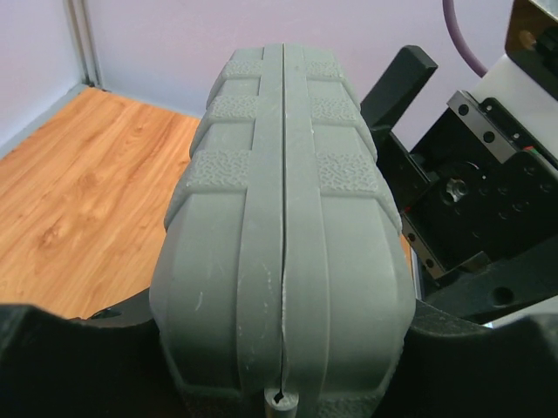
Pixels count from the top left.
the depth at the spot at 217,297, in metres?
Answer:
About 0.061 metres from the camera.
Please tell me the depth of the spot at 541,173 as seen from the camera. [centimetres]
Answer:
It's roughly 15.1 centimetres from the lens.
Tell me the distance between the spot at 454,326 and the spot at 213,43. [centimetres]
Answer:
Around 74.1 centimetres, point to point.
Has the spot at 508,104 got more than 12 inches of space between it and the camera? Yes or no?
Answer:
No.
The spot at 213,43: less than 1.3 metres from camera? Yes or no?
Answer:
Yes.
